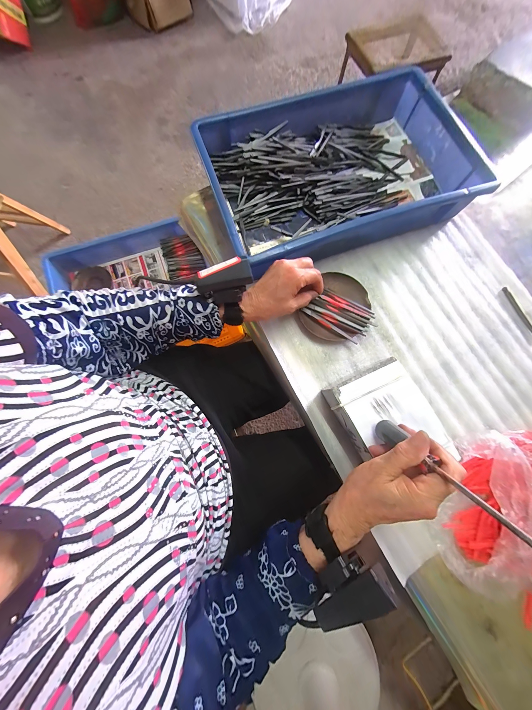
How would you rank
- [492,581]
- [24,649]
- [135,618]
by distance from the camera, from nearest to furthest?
[24,649] → [135,618] → [492,581]

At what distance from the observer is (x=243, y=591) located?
246mm

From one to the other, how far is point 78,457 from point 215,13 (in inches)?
89.93

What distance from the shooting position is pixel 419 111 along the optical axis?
0.43 metres

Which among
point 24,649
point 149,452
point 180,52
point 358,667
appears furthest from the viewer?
point 180,52

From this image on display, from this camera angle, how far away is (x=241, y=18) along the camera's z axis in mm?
1301

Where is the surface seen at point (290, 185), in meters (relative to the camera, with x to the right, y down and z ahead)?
(0.042, -0.293, 0.400)

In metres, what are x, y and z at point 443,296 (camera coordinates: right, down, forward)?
(0.299, -0.099, 0.390)

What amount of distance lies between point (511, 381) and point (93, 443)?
0.55 m

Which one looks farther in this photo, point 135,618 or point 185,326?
point 185,326

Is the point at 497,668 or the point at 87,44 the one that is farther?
the point at 87,44

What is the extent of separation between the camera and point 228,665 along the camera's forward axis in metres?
0.22

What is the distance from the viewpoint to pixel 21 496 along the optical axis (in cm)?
14.4

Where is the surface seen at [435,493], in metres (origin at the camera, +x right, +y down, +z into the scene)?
(0.145, 0.118, 0.197)

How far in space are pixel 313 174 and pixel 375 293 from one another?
0.762 feet

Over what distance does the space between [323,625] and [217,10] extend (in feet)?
8.03

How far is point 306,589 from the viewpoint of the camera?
0.757 feet

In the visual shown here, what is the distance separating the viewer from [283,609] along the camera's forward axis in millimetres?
229

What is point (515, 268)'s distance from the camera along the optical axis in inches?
16.26

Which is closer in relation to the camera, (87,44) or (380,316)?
(380,316)

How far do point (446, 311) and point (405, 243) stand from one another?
0.451 ft

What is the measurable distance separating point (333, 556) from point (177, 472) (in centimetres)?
17.2

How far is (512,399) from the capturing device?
1.163ft
